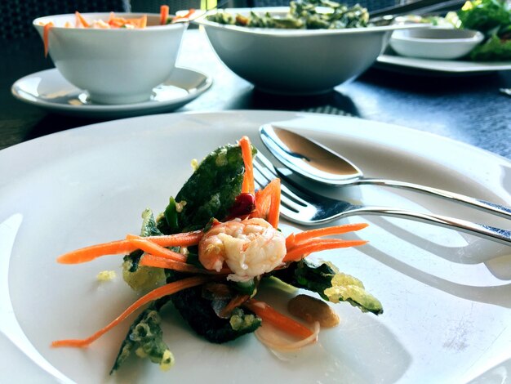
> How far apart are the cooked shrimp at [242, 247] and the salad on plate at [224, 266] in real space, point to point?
1.5 cm
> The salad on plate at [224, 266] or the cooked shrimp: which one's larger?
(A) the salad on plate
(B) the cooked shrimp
(A) the salad on plate
